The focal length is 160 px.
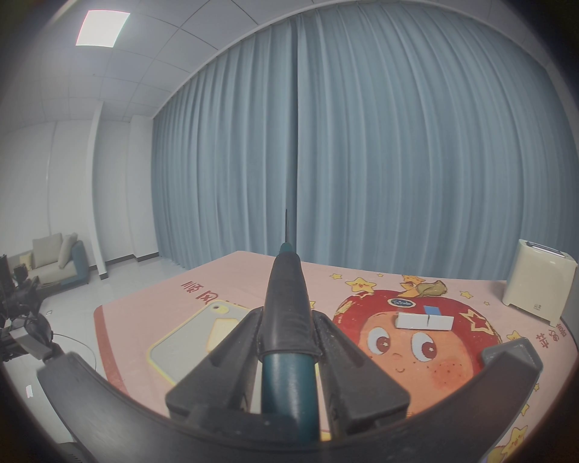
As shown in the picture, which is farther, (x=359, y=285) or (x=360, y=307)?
(x=359, y=285)

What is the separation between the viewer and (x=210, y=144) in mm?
1384

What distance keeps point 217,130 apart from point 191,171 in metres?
0.601

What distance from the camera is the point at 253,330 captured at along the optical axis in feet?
0.209

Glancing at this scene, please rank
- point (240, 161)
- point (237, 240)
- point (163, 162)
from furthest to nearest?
point (163, 162), point (237, 240), point (240, 161)

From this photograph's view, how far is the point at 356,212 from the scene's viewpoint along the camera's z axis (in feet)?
3.015

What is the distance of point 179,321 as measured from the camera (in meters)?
0.248

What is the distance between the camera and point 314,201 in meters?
1.016

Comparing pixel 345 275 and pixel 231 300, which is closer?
pixel 231 300

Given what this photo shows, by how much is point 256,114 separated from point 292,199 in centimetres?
79.2

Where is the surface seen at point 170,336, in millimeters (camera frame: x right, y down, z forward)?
(-213, 188, 206)

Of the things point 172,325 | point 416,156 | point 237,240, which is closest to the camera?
point 172,325

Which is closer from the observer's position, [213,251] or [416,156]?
[416,156]

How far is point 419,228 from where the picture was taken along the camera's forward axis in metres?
0.734

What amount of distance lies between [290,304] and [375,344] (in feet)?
0.824

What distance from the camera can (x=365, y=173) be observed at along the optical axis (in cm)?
82.0

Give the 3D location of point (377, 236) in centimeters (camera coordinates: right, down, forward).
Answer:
(53.3, 3.1, 87.4)

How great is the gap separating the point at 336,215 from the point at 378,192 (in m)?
0.289

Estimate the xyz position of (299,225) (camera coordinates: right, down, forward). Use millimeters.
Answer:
(67, -43, 1034)

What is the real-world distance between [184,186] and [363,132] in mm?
1945

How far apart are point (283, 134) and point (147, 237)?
3.091 metres

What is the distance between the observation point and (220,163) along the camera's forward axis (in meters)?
1.358

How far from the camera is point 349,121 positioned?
835 mm
